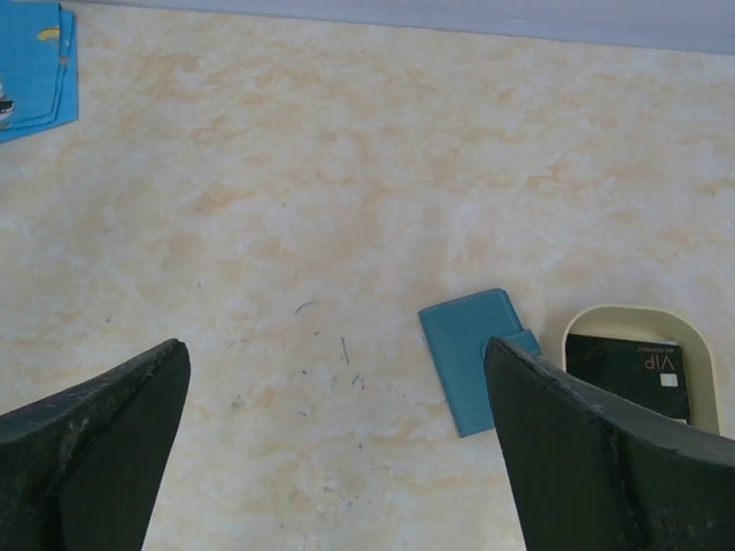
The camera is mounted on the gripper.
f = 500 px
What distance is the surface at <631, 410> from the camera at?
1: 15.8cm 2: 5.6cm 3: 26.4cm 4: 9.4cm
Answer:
4
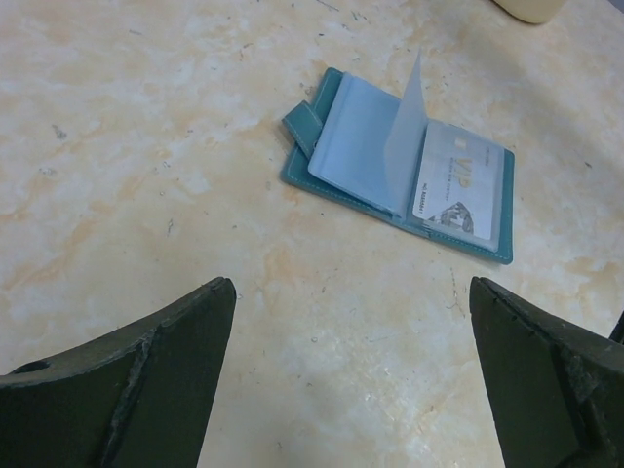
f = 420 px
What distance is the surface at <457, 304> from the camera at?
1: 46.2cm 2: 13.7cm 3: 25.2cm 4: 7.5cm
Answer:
3
